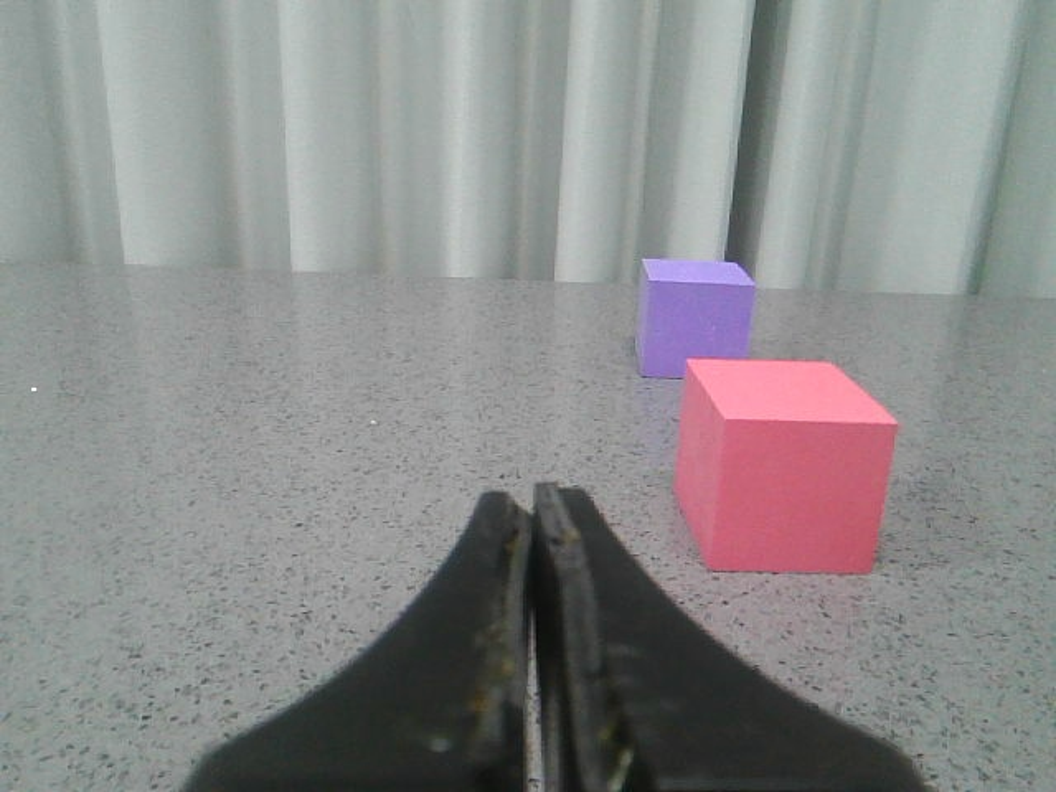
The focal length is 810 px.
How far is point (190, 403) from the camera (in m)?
0.418
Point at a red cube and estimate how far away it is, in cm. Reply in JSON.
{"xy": [784, 467], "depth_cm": 27.7}
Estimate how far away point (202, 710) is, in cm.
22.1
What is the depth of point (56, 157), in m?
0.698
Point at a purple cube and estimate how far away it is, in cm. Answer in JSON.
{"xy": [693, 319], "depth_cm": 46.8}
